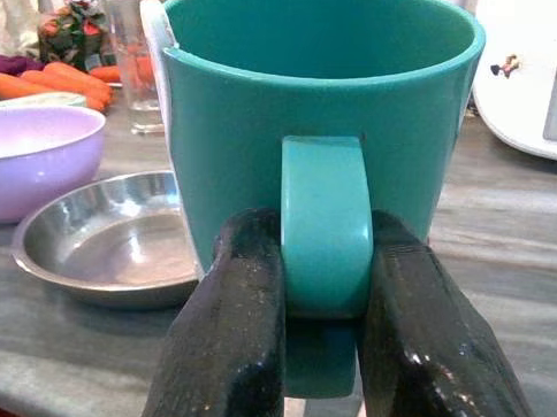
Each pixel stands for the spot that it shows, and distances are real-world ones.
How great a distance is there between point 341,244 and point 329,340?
2.1 centimetres

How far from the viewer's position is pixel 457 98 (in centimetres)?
9.8

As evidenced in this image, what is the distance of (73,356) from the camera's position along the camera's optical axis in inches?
9.11

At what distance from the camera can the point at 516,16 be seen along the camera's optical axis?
48.2cm

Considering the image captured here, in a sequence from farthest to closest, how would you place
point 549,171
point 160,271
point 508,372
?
point 549,171 > point 160,271 > point 508,372

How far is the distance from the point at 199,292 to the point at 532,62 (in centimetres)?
49.7

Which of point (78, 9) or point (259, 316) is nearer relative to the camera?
point (259, 316)

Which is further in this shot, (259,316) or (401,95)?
(401,95)

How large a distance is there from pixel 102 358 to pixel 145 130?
0.375 meters

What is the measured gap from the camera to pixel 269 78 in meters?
0.083

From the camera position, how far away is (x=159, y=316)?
25.6cm

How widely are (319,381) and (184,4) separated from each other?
0.104 m

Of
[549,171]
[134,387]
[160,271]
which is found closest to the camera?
[134,387]

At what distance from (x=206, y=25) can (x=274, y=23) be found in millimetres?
23

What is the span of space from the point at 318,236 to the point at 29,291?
0.262 metres

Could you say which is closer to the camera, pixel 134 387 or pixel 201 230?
pixel 201 230

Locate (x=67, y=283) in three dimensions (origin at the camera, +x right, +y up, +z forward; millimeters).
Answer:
(-106, -37, 235)

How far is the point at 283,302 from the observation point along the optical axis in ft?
0.220

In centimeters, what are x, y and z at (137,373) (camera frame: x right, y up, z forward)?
(-6.7, -7.8, 22.0)

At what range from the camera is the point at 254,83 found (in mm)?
83

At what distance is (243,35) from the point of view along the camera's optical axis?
15.0 cm

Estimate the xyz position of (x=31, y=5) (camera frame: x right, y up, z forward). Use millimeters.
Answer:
(-509, 420, 989)

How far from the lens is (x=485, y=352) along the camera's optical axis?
0.060 metres
